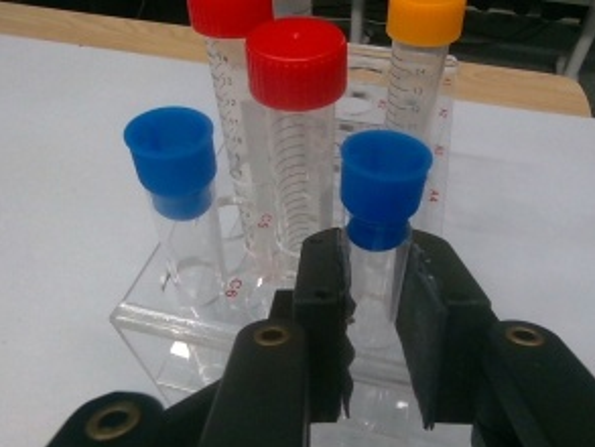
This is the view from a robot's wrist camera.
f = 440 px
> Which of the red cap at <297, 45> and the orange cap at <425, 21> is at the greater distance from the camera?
the orange cap
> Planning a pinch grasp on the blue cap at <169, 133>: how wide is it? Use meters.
0.014 meters
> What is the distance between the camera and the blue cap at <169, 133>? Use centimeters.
8.5 centimeters
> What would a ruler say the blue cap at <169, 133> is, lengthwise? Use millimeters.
22 millimeters
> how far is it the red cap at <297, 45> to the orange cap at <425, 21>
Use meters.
0.049 meters
